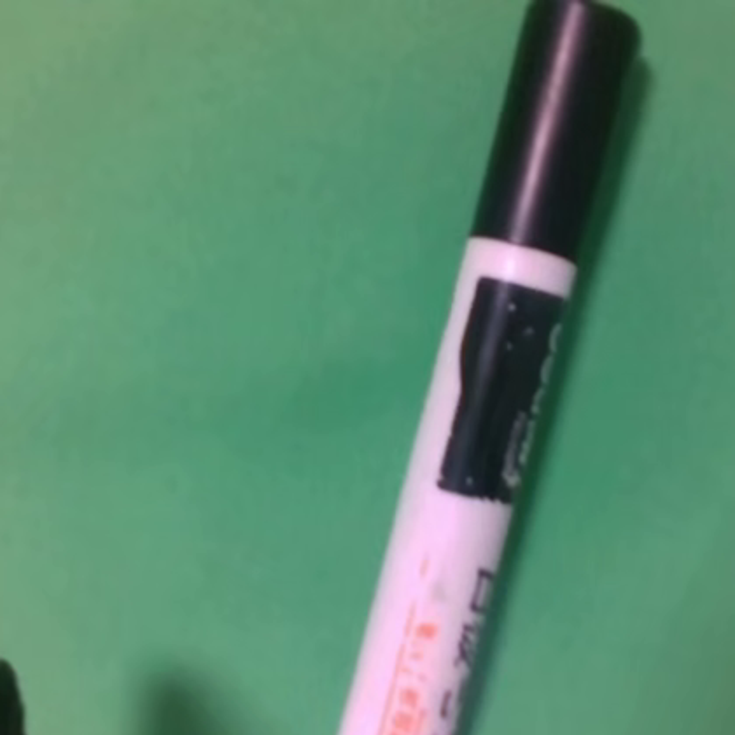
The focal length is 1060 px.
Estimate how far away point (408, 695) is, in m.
0.142
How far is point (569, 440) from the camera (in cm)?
15.1
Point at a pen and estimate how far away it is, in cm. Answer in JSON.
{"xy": [483, 455], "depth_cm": 13.9}
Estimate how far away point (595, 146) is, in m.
0.137
